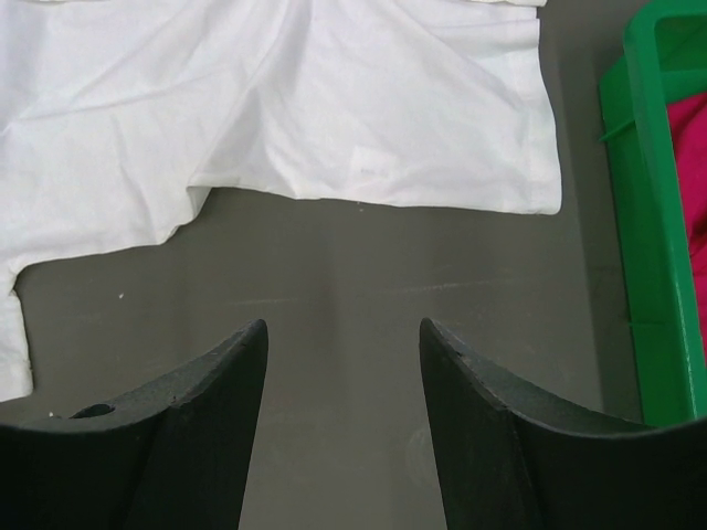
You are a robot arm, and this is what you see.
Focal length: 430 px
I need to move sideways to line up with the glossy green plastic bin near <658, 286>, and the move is 18 centimeters to the right.
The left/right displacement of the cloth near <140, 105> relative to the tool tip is 14 centimeters to the left.
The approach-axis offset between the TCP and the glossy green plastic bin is 7 centimeters.
